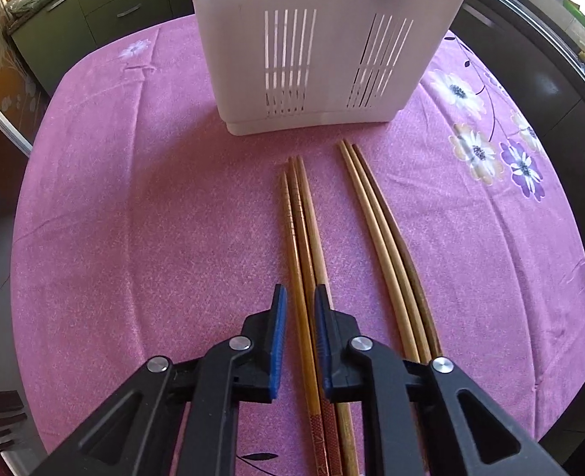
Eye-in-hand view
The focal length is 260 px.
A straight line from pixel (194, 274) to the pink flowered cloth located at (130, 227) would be 5.8 centimetres long.
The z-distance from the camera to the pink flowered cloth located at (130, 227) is 15.2 centimetres.
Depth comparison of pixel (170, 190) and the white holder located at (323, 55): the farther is pixel (170, 190).
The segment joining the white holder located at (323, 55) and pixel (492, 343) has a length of 21.6 centimetres.
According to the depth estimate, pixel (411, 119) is 19.1 centimetres from the camera.
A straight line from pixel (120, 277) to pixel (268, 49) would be 15.7 centimetres long.
